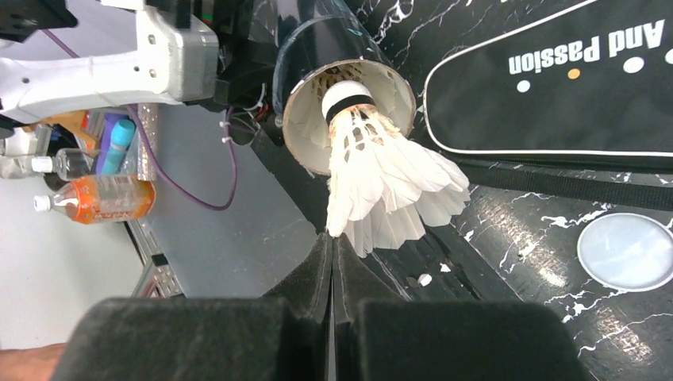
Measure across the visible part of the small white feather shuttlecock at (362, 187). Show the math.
Physical size ≈ 5.2 cm
Edges: (327, 229), (405, 138)
Apparent size = √((405 − 327)² + (229 − 138)²) = 120 px
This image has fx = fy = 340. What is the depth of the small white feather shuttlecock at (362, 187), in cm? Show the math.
Distance = focal length × physical size / apparent size = 340 × 5.2 / 120 = 14.7 cm
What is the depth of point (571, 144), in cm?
29.3
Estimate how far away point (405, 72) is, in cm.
39.8
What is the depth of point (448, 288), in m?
0.386
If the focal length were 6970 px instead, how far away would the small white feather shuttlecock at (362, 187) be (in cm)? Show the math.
Distance = focal length × physical size / apparent size = 6970 × 5.2 / 120 = 302.0 cm
